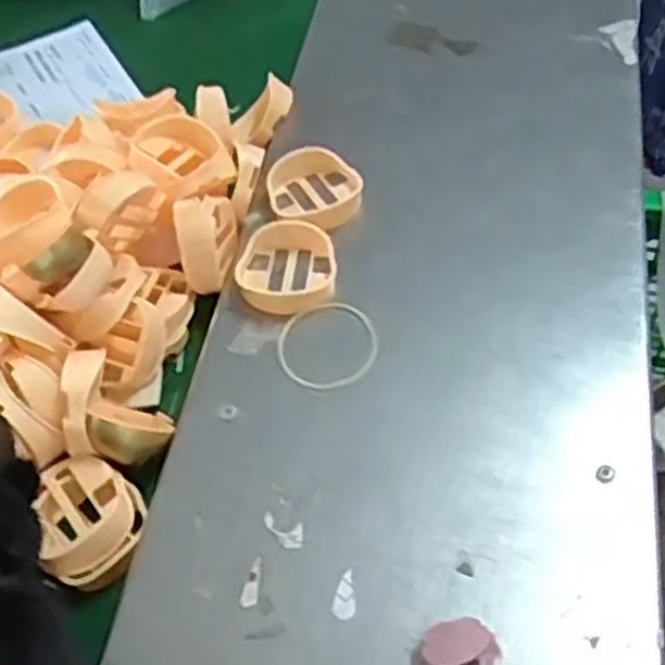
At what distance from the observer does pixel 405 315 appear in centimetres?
48.6

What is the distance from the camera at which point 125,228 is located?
19.90 inches

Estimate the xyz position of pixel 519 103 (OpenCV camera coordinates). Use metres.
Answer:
(0.130, -0.158, 0.606)

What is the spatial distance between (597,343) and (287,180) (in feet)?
0.71

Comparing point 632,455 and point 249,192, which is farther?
point 249,192

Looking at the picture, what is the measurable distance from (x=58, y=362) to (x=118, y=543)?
9.8cm

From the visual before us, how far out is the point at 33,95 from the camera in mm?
676

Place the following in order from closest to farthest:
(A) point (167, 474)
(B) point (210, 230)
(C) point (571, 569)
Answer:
(C) point (571, 569)
(A) point (167, 474)
(B) point (210, 230)

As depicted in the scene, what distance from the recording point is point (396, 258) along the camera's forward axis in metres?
0.51

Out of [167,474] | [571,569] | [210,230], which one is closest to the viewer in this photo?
[571,569]

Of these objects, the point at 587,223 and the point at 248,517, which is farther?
the point at 587,223

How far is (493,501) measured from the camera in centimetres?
40.9

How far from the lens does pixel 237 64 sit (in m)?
0.83

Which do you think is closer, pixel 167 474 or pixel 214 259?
pixel 167 474

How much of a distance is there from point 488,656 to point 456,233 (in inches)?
10.40

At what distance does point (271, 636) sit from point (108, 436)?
130 millimetres

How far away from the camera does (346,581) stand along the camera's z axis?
39.0 centimetres

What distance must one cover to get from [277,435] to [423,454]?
0.242 feet

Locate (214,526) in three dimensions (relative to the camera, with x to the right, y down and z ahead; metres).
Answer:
(-0.056, 0.092, 0.410)

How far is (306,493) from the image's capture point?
0.42 m

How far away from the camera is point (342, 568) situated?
39.4cm

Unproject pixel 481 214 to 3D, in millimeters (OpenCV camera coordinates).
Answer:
(94, -74, 547)
